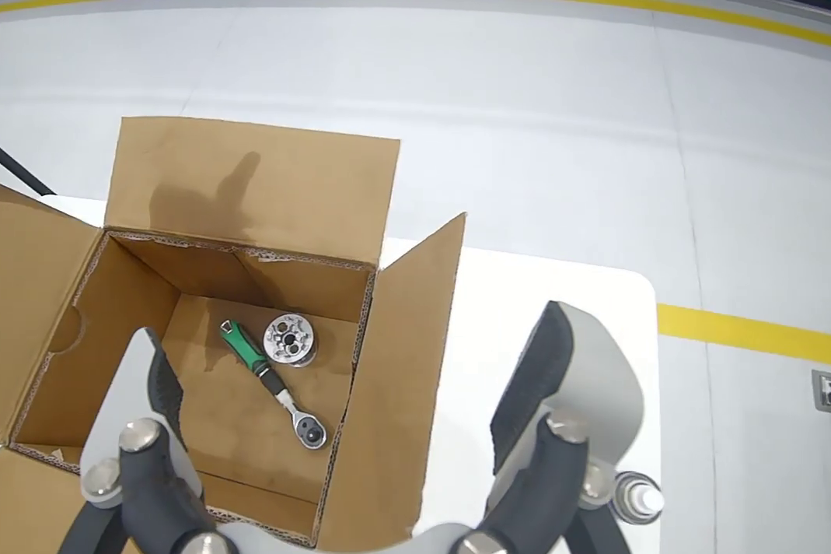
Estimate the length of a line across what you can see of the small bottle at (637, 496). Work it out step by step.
Physical span ≈ 4.5 cm
Edge pixels: (633, 524), (642, 473)
Span in pixels = √((642 − 633)² + (524 − 473)²) = 52 px
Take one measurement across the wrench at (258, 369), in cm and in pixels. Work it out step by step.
Physical span ≈ 20.0 cm
Edge pixels: (221, 324), (322, 446)
Span in pixels = √((322 − 221)² + (446 − 324)²) = 158 px
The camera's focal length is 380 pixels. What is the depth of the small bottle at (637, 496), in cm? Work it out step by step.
Distance from the camera = focal length × physical span / span in pixels = 380 × 4.5 / 52 = 32.9 cm
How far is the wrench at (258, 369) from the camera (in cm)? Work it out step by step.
Distance from the camera = focal length × physical span / span in pixels = 380 × 20.0 / 158 = 48.1 cm
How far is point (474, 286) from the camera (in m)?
0.494
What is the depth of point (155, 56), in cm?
175.8
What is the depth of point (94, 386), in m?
0.408
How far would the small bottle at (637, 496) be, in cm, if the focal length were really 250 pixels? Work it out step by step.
Distance from the camera = focal length × physical span / span in pixels = 250 × 4.5 / 52 = 21.6 cm
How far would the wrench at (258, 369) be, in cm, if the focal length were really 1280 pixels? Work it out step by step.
Distance from the camera = focal length × physical span / span in pixels = 1280 × 20.0 / 158 = 162.0 cm
